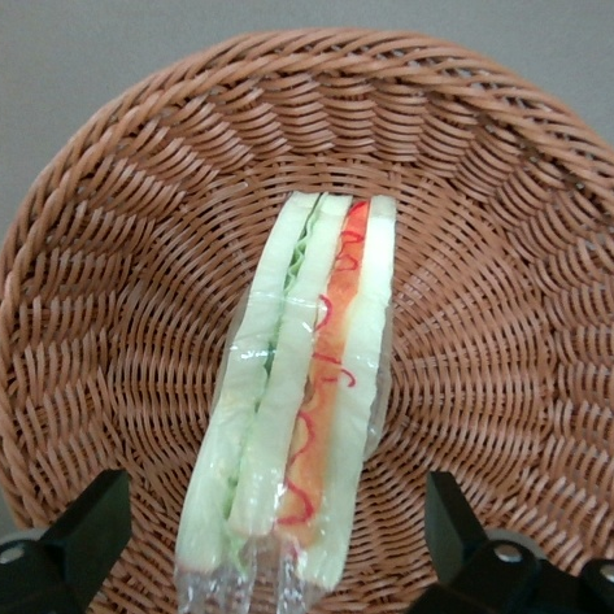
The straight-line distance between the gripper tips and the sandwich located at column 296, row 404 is 0.03 m.
